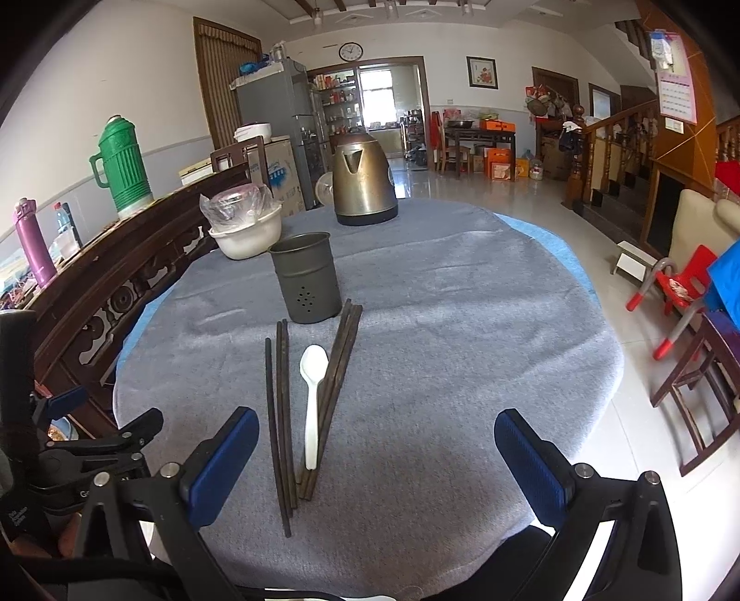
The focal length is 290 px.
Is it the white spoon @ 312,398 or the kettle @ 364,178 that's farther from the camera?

kettle

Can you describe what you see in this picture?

A round table with a grey cloth holds dark chopsticks, a white spoon, a dark holder with holes, a metallic kettle and a white bowl with plastic in it, in a home with a staircase and a kitchen behind.

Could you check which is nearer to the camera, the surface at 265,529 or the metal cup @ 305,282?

surface at 265,529

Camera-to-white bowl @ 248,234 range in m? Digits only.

0.538

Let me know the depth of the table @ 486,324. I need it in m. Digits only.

0.329

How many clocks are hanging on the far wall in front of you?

There is one clock on the far wall.

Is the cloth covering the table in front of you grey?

Yes, it is grey.

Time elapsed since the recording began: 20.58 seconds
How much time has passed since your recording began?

20.58 seconds

